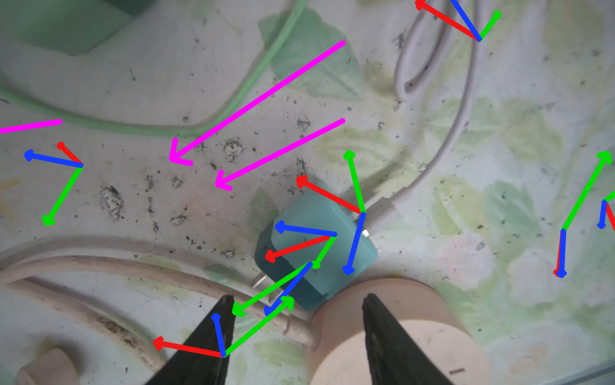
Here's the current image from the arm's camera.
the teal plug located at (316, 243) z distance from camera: 3.8 in
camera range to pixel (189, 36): 3.7 in
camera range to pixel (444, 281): 5.3 in
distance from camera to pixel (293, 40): 3.8 in
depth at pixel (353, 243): 3.8 in
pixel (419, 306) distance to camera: 4.4 in
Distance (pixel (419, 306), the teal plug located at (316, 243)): 2.6 in
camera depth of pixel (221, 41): 3.8 in
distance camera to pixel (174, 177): 4.4 in
